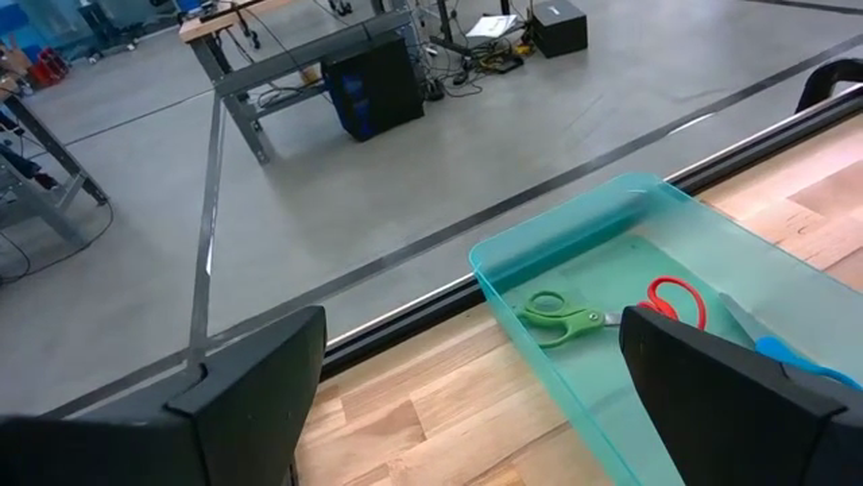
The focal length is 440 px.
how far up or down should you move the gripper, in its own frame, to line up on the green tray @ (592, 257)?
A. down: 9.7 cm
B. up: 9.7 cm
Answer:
A
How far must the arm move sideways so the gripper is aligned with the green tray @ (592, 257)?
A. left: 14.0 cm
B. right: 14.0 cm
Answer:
B
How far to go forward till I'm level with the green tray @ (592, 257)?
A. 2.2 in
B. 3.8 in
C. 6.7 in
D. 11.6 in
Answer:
D
